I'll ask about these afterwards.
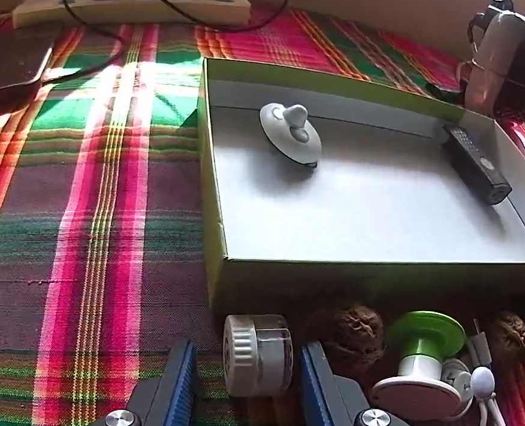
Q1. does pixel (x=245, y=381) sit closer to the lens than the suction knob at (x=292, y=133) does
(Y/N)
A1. Y

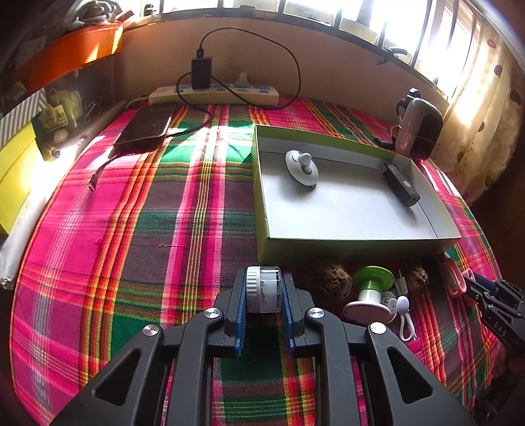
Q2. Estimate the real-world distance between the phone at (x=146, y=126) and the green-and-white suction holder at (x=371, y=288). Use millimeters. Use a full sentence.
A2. The actual distance between the phone at (x=146, y=126) and the green-and-white suction holder at (x=371, y=288) is close to 315 mm.

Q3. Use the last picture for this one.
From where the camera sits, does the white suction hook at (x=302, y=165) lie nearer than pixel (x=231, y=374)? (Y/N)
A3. N

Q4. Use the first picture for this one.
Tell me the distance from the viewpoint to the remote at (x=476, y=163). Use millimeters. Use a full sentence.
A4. In camera coordinates, the remote at (x=476, y=163) has a depth of 225 mm.

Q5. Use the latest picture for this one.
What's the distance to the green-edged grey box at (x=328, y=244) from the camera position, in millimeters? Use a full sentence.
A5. In camera coordinates, the green-edged grey box at (x=328, y=244) has a depth of 123 mm.

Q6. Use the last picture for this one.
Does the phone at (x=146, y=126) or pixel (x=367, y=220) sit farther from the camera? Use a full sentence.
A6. Of the phone at (x=146, y=126) and pixel (x=367, y=220), the camera is farther from the phone at (x=146, y=126).

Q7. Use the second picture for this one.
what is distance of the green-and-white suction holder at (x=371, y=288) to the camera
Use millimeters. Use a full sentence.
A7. The depth at the green-and-white suction holder at (x=371, y=288) is 115 mm.

